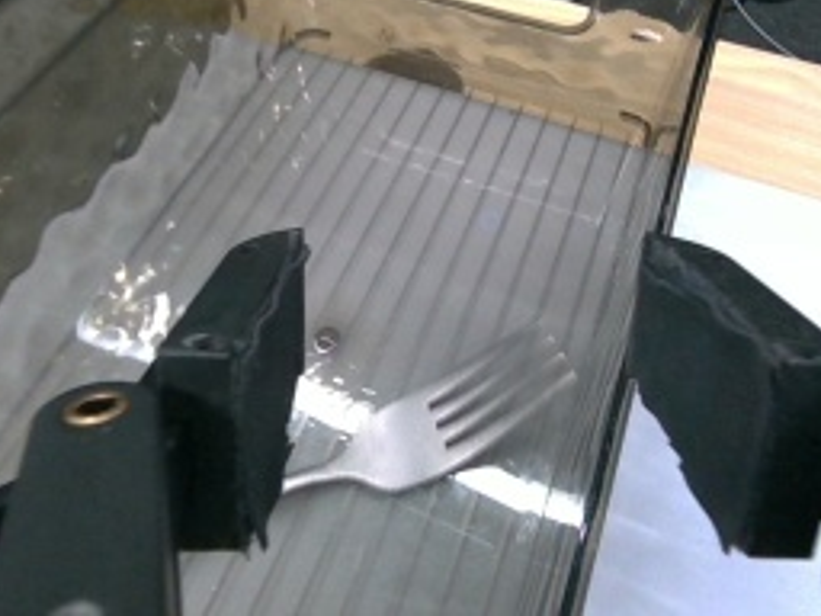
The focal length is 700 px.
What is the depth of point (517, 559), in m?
0.173
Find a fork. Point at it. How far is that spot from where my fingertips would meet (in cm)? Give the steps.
Where the fingertips would meet: pixel (455, 271), depth ≈ 11.2 cm
Fork: pixel (428, 434), depth ≈ 18.8 cm
Ahead = object depth - fingertip depth = 18.8 - 11.2 = 7.6 cm
Right of the fingertips ≈ -0.1 cm
Down from the fingertips ≈ 4.8 cm
Total distance = sqrt(ahead^2 + right^2 + down^2) = sqrt(7.6^2 + (-0.1)^2 + 4.8^2) = 9.0 cm
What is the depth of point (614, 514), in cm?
17.8
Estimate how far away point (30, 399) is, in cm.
20.1
